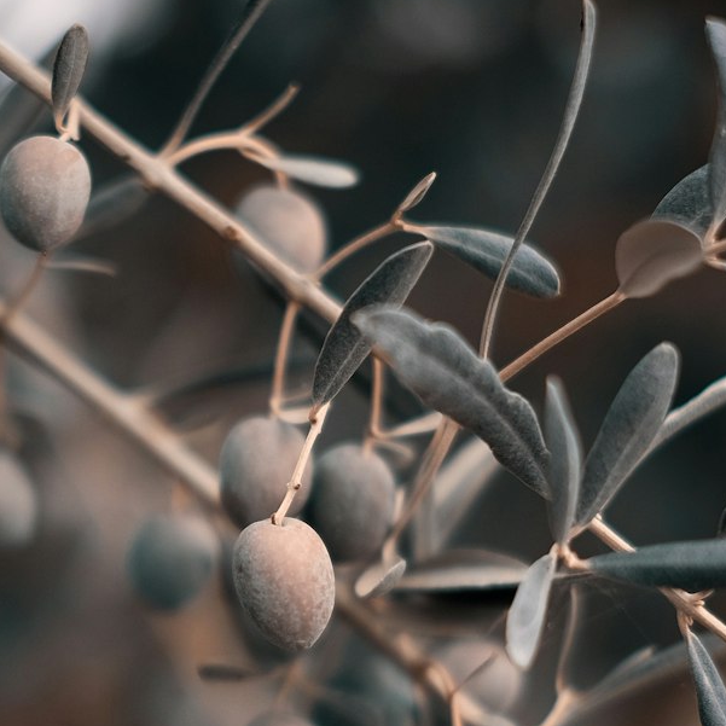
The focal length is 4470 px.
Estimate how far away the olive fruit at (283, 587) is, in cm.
66.7
